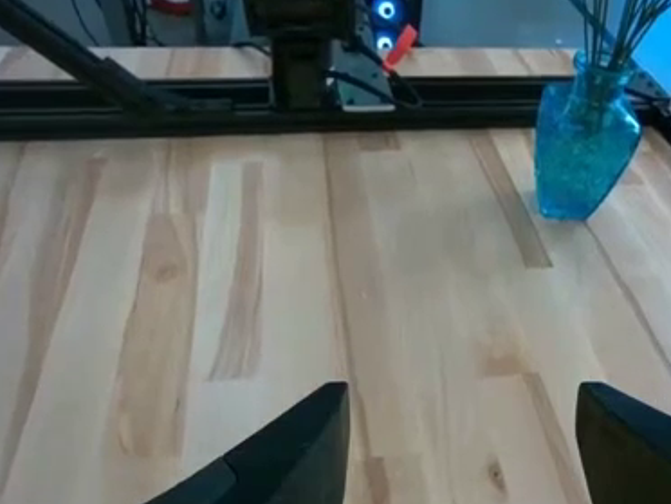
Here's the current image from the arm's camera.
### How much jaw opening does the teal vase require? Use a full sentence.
Side to side, the width of the teal vase is about 76 mm.

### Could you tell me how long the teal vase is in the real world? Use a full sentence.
The overall length of the teal vase works out to 119 mm.

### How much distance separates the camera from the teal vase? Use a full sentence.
The camera is separated from the teal vase by 435 mm.

